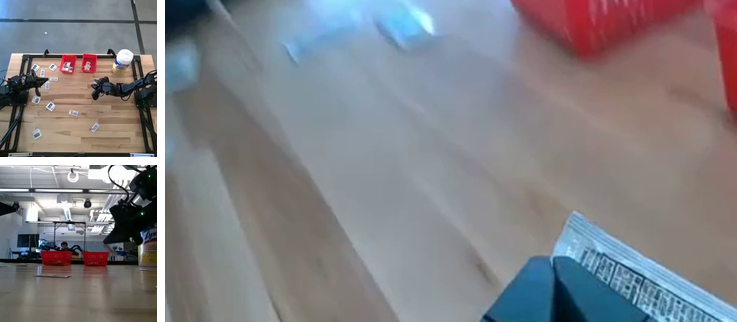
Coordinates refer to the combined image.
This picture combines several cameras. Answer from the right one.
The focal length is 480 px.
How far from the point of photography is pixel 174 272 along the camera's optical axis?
26.1cm

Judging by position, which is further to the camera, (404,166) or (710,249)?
(404,166)

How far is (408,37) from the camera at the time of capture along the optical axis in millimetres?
369

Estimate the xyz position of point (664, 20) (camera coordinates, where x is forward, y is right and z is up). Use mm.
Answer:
(284, 130, 86)

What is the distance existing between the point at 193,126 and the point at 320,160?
0.128 meters

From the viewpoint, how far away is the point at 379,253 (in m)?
0.230

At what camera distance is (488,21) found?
1.160 feet

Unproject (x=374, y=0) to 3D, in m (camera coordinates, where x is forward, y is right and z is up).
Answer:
(0.432, -0.063, 0.137)

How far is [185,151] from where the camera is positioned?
342 mm

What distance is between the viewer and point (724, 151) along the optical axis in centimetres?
21.1

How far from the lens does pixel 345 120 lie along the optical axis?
0.315 m

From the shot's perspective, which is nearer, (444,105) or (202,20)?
(444,105)

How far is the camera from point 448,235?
22.5cm

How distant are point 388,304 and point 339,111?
0.156 meters

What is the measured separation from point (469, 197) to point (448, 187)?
0.047ft

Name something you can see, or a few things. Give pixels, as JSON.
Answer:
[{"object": "white printed packet", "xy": [667, 304]}]

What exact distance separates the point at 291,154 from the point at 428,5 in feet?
0.564

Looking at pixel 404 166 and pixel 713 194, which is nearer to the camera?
pixel 713 194
